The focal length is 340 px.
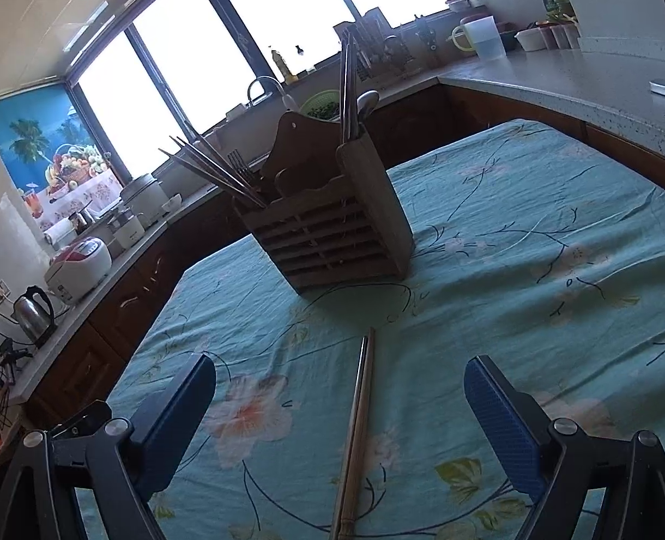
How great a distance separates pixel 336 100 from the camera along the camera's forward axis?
4.424 feet

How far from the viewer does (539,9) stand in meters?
0.77

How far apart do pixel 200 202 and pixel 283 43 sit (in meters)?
0.99

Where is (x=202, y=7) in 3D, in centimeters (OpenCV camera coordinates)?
(-76.4, -151.6, 139.6)

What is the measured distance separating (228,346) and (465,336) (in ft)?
0.83

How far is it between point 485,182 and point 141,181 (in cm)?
177.8

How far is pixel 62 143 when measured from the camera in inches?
59.39

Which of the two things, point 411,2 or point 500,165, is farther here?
point 411,2

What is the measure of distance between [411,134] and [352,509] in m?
1.20

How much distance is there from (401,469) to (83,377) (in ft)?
3.59

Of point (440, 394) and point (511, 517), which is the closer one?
point (511, 517)

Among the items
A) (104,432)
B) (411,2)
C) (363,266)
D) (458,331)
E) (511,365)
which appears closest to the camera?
(104,432)

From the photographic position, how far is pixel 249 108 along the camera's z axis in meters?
1.59

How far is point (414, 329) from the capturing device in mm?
240

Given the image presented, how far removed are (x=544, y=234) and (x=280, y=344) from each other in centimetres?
25.5

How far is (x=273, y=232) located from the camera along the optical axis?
32.3 cm

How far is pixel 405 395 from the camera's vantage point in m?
0.20

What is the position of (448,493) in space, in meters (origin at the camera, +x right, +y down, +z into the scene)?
(0.057, 0.112, 0.133)

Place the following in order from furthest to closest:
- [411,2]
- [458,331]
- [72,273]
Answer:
[411,2]
[72,273]
[458,331]

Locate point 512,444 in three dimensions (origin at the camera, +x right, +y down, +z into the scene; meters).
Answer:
(0.049, 0.048, 0.073)

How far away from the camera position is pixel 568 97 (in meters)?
0.31

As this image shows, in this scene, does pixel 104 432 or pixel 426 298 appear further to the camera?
pixel 426 298

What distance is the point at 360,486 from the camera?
0.525 ft
